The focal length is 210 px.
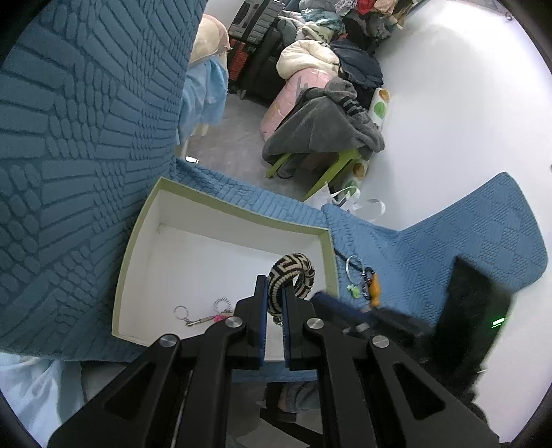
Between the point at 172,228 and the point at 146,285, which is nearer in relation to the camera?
the point at 146,285

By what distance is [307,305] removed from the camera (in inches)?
3.66

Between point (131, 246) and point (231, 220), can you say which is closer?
point (131, 246)

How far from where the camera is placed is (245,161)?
1.075 m

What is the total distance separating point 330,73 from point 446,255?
98.5cm

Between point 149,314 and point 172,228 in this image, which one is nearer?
point 149,314

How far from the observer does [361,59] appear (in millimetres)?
863

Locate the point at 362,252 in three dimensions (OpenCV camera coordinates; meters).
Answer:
(0.225, 0.064, 0.502)

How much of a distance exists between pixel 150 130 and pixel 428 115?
1054 mm

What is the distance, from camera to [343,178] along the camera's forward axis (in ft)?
3.410

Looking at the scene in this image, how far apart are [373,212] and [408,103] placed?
65.9 centimetres

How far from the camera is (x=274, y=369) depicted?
26.4cm

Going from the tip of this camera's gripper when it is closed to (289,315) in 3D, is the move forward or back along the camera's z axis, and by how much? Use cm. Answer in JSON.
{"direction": "back", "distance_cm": 4.7}

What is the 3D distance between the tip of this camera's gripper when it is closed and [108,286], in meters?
0.153

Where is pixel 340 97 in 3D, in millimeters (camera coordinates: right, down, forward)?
(272, -526, 709)

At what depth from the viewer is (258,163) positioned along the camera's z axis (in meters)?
1.108

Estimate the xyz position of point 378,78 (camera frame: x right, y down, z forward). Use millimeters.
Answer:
(637, -906, 933)

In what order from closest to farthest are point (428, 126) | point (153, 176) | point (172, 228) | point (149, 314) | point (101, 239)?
point (101, 239)
point (149, 314)
point (153, 176)
point (172, 228)
point (428, 126)

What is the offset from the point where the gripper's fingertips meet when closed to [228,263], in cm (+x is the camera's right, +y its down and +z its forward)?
(-6.9, 2.1, 18.9)

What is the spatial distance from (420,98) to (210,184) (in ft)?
3.497

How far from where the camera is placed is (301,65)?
0.912m

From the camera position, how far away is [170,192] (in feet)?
0.757

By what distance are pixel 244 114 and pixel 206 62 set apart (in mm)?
977

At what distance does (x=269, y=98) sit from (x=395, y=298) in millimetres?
1512

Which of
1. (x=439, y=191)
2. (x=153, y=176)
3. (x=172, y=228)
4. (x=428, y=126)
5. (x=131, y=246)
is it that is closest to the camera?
(x=131, y=246)

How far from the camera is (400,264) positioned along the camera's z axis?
58.7 cm

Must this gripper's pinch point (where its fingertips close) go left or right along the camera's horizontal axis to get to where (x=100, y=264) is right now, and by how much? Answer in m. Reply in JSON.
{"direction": "left", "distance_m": 0.145}
